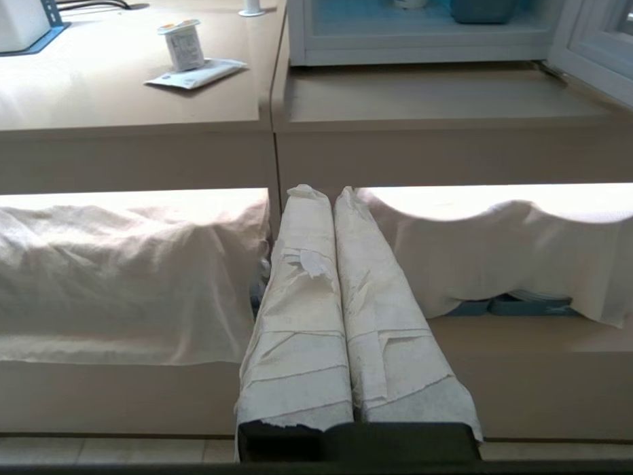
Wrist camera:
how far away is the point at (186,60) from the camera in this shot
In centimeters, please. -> 64 cm
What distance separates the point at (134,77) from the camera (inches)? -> 26 in
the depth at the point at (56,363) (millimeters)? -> 870 mm
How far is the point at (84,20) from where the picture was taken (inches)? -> 36 in
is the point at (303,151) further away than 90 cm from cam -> nope
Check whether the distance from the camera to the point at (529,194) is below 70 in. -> yep
